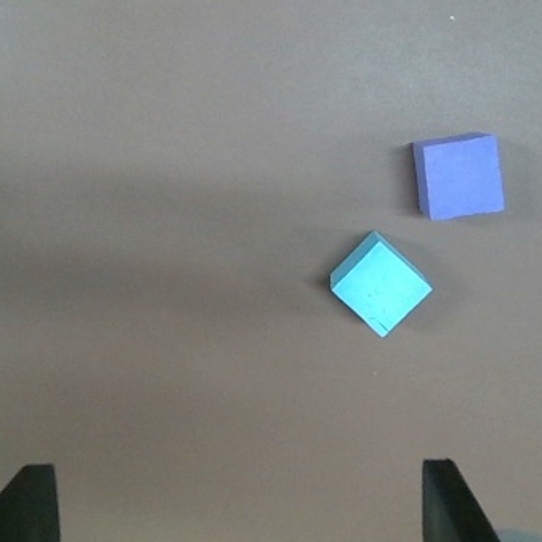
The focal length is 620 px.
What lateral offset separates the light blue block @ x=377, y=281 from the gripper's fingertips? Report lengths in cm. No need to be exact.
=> 9 centimetres right
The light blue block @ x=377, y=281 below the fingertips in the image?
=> no
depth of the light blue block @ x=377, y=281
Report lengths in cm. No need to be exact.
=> 52 centimetres
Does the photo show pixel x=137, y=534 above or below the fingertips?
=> below
